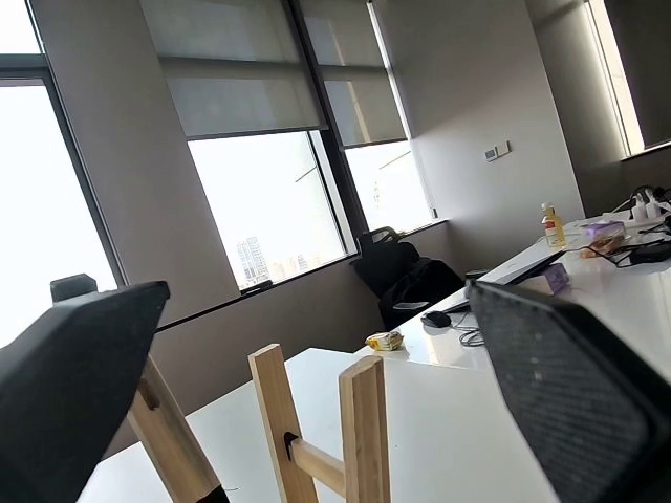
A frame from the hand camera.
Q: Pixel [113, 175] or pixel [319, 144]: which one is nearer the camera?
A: Pixel [113, 175] sits closer.
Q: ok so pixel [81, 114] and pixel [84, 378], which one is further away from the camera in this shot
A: Pixel [81, 114] is further.
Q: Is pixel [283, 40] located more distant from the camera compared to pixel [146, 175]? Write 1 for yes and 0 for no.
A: 1
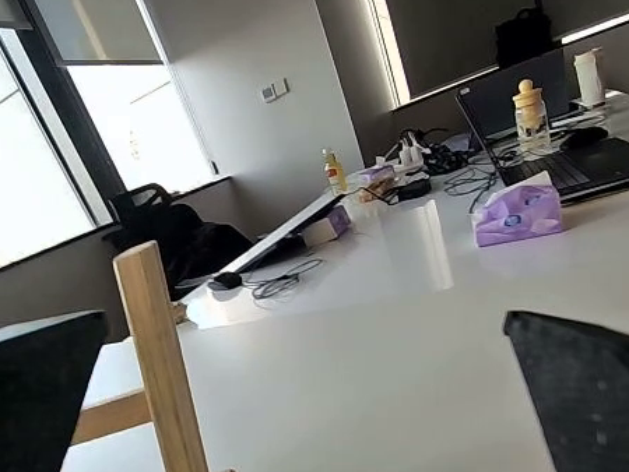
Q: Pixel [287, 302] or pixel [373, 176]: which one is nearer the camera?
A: Pixel [287, 302] sits closer.
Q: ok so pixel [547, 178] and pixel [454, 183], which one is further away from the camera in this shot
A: Pixel [454, 183] is further.
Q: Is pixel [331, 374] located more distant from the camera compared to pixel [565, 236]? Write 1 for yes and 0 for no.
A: 0
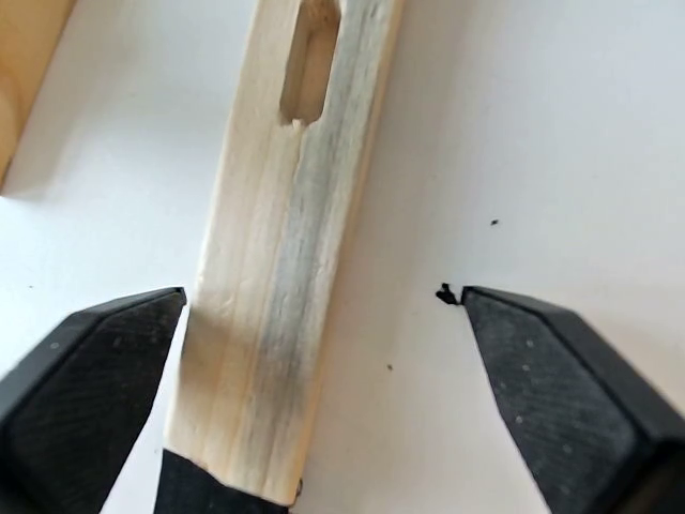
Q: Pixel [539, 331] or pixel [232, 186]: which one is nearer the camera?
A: Pixel [539, 331] sits closer.
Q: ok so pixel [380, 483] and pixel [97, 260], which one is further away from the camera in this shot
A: Pixel [97, 260] is further.
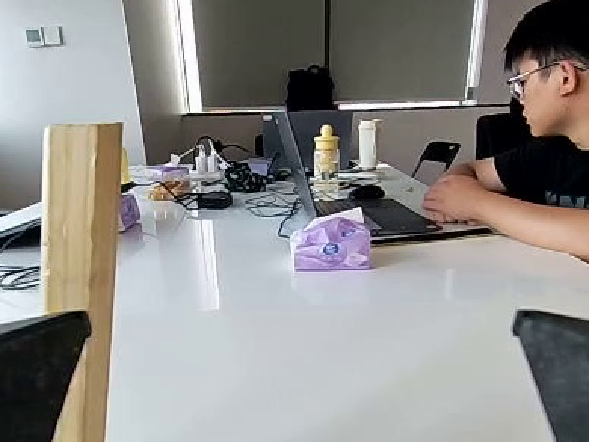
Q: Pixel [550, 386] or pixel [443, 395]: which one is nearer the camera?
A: Pixel [550, 386] sits closer.
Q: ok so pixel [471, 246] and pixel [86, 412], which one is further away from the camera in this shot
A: Pixel [471, 246] is further.
